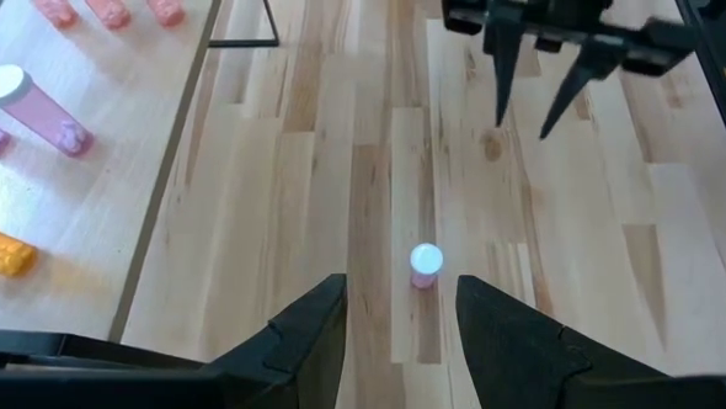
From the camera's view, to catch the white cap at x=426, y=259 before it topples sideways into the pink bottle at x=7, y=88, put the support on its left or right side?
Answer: left
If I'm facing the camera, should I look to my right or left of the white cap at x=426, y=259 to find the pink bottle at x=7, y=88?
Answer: right
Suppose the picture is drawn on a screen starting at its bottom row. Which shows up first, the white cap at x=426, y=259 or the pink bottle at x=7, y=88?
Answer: the white cap
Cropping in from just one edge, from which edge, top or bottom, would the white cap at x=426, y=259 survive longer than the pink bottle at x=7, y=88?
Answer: top
